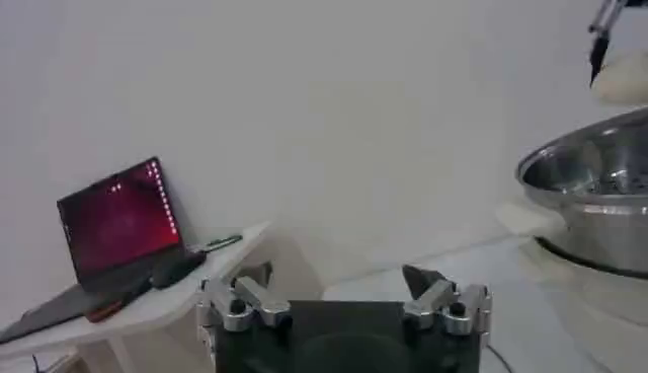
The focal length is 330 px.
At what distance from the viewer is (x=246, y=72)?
787 mm

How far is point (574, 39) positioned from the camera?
0.59 m

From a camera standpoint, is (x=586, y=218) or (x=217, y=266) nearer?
(x=586, y=218)

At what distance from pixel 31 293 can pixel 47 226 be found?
0.959ft

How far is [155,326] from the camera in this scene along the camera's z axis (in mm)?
486

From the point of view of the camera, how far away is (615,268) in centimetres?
28.6

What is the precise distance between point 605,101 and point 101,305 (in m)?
0.81

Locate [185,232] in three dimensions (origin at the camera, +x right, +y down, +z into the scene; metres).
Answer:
(-0.382, 0.127, 0.936)

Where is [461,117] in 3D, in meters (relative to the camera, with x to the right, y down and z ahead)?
(0.284, -0.143, 0.678)

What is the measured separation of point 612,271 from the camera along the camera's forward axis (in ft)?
0.94

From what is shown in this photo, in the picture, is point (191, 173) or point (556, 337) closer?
point (556, 337)

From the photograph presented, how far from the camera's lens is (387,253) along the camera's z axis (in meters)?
0.79

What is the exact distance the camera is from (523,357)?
0.42 meters

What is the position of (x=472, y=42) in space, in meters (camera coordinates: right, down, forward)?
(0.290, -0.280, 0.639)

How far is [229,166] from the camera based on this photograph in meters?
0.86

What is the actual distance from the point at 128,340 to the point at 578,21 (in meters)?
1.41

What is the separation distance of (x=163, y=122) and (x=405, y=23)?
2.114 feet

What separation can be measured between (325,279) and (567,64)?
2.229ft

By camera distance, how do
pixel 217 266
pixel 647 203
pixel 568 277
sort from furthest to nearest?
pixel 217 266 → pixel 568 277 → pixel 647 203

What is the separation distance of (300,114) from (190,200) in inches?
15.51

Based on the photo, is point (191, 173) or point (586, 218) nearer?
point (586, 218)

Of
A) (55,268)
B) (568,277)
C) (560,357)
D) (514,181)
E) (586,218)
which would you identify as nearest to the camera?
(586,218)

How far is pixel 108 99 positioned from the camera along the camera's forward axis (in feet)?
2.99
